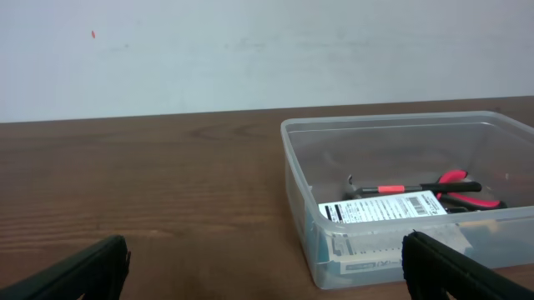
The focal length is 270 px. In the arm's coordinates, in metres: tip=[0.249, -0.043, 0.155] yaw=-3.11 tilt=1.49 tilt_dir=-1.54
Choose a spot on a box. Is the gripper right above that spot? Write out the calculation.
Box: at (395, 149)
Spot straight below the gripper: below the picture
Offset right in the picture ≈ 0.188 m
Offset up in the picture ≈ 0.277 m
Picture right, in the arm's axes = (cos(yaw), sin(yaw)) = (cos(-3.11), sin(-3.11)) = (-1.000, -0.032)
Picture up, in the arm's axes = (-sin(yaw), cos(yaw)) = (0.032, -1.000)
Move = offset right × picture right + offset up × picture up = 0.188 × (-1.000, -0.032) + 0.277 × (0.032, -1.000) = (-0.179, -0.283) m
Target = tip + move = (0.249, -0.043) + (-0.179, -0.283) = (0.070, -0.326) m
Length of the move = √((-0.179)² + (-0.283)²) = 0.335 m
Lined up (within 0.02 m)? 0.335 ≥ 0.02, so no
